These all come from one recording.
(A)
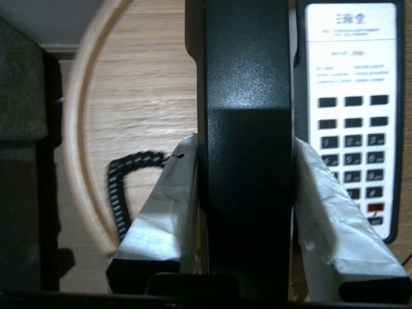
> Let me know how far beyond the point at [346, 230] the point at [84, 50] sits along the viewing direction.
17.7 cm
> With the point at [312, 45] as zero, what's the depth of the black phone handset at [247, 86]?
-11.3 cm
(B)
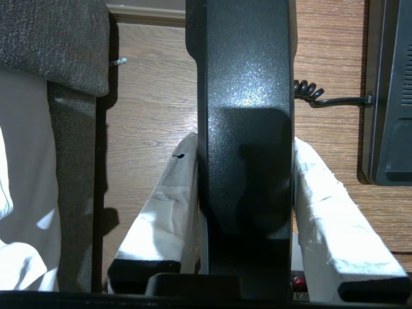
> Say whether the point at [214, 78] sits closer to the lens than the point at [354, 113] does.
Yes
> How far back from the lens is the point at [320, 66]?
28.1 cm
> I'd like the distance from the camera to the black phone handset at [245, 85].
8.8 cm
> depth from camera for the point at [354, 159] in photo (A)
22.5 cm
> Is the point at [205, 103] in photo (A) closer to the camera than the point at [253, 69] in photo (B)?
No
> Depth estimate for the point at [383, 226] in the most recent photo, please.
28.7 cm
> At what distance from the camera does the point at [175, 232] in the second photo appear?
6.6 cm
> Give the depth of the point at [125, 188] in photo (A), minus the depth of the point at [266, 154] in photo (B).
17.9 cm
